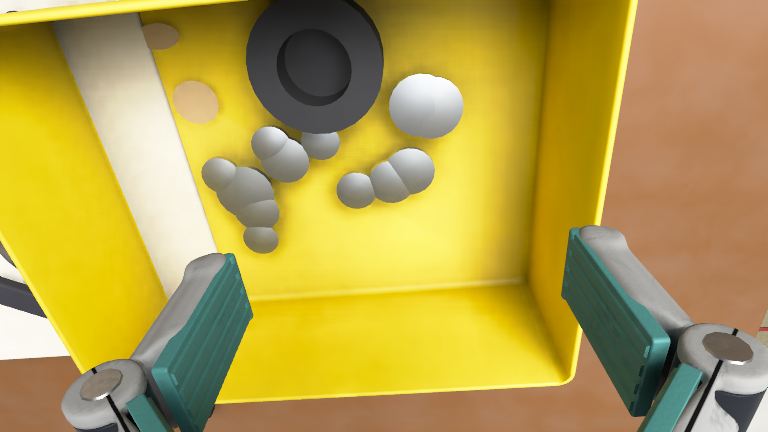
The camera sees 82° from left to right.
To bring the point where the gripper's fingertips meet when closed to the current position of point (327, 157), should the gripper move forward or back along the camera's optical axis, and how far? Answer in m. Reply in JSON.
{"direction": "forward", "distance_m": 0.113}

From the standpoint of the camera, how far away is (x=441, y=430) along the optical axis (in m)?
0.40

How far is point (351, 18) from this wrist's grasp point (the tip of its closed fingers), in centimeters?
12.8

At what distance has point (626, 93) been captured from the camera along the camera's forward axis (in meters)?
0.25

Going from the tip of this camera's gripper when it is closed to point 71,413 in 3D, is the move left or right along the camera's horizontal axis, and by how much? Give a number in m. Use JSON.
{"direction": "left", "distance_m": 0.065}

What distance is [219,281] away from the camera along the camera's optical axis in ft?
0.40

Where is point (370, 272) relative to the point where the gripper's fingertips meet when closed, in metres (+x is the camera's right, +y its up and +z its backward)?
(-0.015, -0.022, -0.172)

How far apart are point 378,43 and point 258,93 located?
0.06 m

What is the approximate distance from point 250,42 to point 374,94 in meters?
0.06

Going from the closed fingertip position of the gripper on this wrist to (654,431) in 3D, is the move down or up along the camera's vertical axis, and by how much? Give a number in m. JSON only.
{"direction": "down", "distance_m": 0.018}

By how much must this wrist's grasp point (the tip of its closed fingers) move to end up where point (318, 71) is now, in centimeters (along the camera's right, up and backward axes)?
(-3.9, 9.2, -9.7)

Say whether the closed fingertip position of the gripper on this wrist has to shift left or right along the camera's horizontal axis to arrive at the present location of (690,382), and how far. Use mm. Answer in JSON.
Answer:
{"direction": "right", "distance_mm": 49}

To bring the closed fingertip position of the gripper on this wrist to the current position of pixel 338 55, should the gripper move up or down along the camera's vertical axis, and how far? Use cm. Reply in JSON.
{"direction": "up", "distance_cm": 9.9}

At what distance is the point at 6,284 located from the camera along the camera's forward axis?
0.31 meters

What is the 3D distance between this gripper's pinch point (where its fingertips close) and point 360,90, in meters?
0.12

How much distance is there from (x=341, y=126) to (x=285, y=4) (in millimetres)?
61

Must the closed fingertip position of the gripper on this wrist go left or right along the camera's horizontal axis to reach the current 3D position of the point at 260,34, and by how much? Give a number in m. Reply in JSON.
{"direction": "left", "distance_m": 0.063}

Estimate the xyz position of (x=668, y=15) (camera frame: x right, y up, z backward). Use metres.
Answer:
(0.147, 0.103, -0.230)

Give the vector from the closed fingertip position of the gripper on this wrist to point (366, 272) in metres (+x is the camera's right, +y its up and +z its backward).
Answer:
(-0.017, -0.022, -0.172)

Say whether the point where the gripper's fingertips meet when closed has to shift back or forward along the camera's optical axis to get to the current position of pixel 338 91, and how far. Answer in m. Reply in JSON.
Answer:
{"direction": "forward", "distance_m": 0.102}
